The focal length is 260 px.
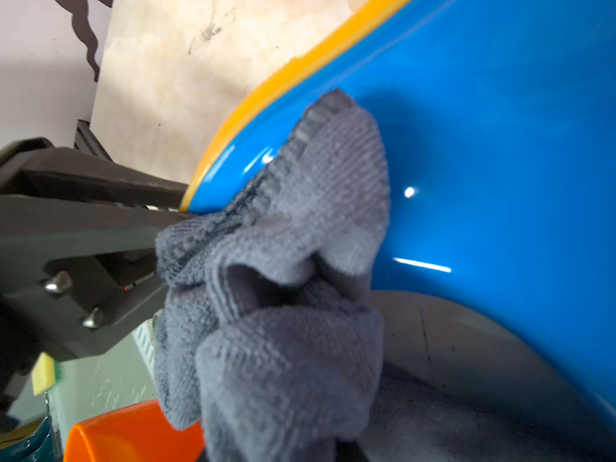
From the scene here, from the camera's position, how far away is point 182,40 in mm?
252

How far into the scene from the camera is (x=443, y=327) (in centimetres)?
12.5

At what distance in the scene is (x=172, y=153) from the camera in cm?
26.1

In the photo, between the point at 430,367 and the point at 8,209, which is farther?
the point at 430,367

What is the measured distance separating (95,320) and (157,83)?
28.5 cm

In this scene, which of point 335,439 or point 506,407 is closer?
point 335,439

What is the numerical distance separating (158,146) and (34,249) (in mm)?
245

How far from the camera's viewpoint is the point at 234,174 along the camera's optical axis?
0.083 metres

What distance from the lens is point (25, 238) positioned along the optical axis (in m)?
0.069

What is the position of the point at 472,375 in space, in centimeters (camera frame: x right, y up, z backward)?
(6.9, -5.7, -12.0)

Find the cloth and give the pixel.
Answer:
(282, 320)

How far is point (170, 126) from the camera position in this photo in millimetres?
264

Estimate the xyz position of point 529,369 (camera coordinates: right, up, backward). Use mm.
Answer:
(83, -49, -109)

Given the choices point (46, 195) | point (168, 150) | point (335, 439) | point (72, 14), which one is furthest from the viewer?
point (72, 14)

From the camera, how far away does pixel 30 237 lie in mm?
69

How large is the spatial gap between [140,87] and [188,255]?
340 millimetres

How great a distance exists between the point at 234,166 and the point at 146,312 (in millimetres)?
75

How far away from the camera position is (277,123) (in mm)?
73
